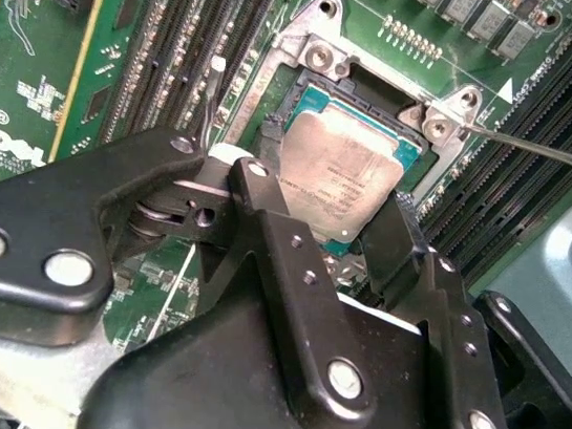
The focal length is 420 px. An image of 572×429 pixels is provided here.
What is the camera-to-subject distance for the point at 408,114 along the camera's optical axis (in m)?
0.139

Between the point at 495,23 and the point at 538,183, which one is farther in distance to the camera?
the point at 538,183

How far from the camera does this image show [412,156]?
0.143 m

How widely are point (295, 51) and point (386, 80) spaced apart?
0.030m

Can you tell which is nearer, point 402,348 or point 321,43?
point 402,348

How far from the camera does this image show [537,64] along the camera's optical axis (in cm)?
13.0

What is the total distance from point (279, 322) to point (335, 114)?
0.278 feet

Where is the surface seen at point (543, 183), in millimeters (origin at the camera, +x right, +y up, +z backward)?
(96, 12, -151)

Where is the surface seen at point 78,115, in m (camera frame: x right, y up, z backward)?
(-0.059, 0.028, -0.120)

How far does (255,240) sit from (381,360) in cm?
3.4

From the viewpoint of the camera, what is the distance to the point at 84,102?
11.9cm

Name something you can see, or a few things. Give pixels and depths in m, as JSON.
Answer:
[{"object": "open socket", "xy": [317, 57], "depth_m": 0.129}, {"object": "cpu", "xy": [338, 172], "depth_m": 0.140}]

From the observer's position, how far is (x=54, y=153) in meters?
0.119

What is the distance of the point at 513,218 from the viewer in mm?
159

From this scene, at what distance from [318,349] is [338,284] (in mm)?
119

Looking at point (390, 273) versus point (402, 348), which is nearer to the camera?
point (402, 348)

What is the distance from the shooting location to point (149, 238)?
0.101m

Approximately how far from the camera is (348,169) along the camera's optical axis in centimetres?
13.9
